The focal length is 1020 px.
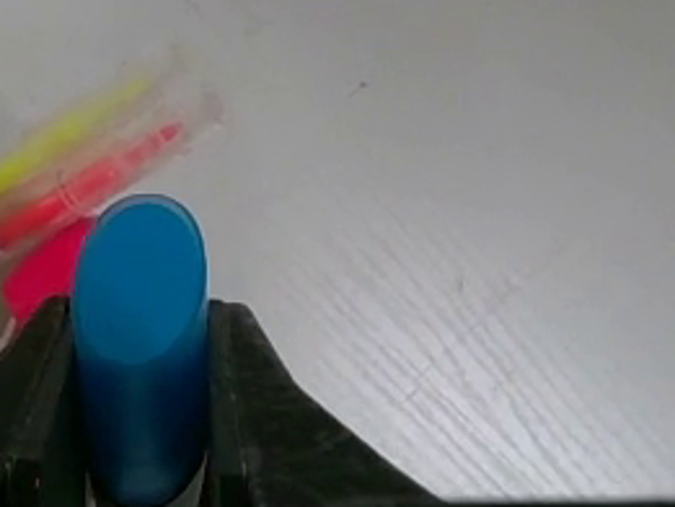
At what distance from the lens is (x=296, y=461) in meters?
0.09

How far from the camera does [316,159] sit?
0.30 m

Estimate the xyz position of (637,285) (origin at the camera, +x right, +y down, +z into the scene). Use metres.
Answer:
(0.087, 0.009, 0.312)

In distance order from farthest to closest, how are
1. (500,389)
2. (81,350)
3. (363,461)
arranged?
(500,389) → (81,350) → (363,461)

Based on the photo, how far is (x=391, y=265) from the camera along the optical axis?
11.74 inches

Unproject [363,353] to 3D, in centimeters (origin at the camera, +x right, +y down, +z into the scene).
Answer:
(0.7, 2.8, 29.5)

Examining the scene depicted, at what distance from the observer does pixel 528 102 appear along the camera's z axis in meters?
0.31

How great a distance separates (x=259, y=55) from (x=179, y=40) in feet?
0.08

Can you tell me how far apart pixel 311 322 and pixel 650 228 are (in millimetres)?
105

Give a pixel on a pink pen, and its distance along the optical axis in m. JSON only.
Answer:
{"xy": [40, 210], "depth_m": 0.178}

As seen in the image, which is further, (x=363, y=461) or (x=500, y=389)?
(x=500, y=389)

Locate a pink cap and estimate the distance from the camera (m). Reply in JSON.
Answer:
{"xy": [45, 272], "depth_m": 0.175}

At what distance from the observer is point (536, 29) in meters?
0.31

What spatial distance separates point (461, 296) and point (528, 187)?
38 millimetres

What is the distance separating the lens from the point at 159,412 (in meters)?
0.12

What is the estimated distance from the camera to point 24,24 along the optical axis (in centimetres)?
28.2

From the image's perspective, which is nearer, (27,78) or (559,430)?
(27,78)

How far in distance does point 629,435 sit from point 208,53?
0.541 feet

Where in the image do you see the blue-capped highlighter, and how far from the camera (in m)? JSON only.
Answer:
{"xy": [140, 298], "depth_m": 0.114}

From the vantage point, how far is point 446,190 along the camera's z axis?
0.30 meters
